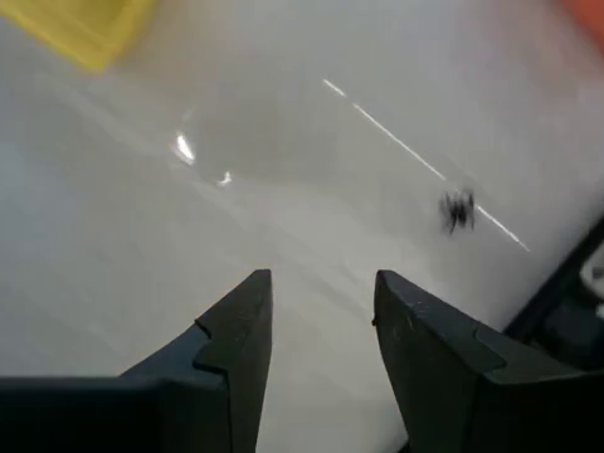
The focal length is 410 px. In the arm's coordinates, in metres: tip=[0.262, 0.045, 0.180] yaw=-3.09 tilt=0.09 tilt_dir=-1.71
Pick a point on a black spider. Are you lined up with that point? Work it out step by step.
Black spider: at (457, 205)
Going straight down, the gripper lands at: (305, 180)
Error right in the image ≈ 0.113 m
Error up in the image ≈ -0.021 m
Image right, in the arm's axes = (cos(yaw), sin(yaw)) = (cos(-3.09), sin(-3.09)) = (-0.999, -0.052)
Image up, in the arm's axes = (-sin(yaw), cos(yaw)) = (0.052, -0.999)
Move = error right · image right + error up · image up = 0.113 · (-0.999, -0.052) + (-0.021) · (0.052, -0.999) = (-0.114, 0.015) m
New position = tip + move = (0.262, 0.045) + (-0.114, 0.015) = (0.148, 0.060) m
Length of the move = √((-0.114)² + 0.015²) = 0.115 m
Lined up (within 0.02 m)? 0.115 ≥ 0.02, so no
